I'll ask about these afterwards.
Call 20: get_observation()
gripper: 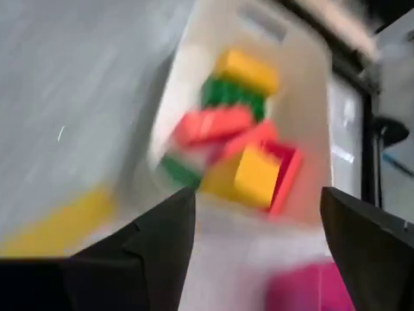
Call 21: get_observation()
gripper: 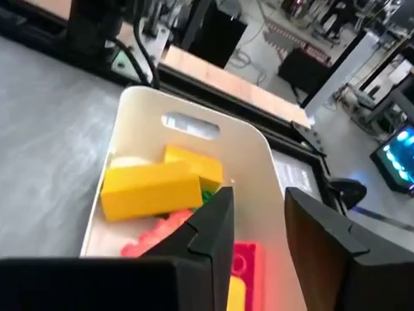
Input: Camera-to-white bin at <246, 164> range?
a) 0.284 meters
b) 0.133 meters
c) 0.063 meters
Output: a
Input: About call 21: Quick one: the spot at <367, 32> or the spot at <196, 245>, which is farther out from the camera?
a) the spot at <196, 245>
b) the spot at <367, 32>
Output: b
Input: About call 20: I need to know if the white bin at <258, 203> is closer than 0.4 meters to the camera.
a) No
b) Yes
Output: b
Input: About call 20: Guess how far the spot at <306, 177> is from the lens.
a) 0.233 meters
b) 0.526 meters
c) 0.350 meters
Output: a
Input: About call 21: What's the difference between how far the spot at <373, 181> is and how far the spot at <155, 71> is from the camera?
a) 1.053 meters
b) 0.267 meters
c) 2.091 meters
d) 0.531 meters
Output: c
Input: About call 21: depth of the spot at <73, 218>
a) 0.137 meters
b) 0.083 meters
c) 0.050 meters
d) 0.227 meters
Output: d
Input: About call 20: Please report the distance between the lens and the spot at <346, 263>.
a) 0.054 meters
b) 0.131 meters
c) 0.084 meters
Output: c
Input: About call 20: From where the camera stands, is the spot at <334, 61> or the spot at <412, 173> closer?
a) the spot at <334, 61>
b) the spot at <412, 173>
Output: a
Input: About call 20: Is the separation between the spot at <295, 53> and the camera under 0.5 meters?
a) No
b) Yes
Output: b
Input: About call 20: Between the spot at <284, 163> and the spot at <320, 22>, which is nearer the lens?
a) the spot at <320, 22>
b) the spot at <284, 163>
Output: b
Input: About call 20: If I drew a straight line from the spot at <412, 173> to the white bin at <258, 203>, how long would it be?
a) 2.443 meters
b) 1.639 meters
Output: a
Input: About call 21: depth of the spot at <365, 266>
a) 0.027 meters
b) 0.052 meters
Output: b
